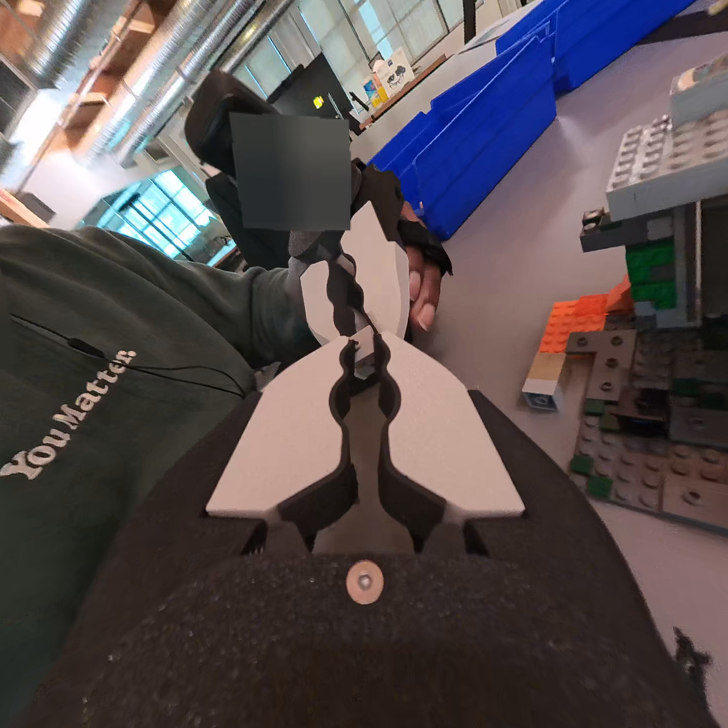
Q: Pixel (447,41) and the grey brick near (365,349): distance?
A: The vector from pixel (447,41) to the grey brick near (365,349) has a length of 6907 millimetres.
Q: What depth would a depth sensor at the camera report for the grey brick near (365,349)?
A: Seen from the camera, the grey brick near (365,349) lies at a depth of 144 millimetres.
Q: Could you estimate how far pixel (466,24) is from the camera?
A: By my estimate, pixel (466,24) is 2482 millimetres from the camera.
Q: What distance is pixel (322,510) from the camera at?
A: Pixel (322,510) lies at roughly 72 millimetres from the camera.
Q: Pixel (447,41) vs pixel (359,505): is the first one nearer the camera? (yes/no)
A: no
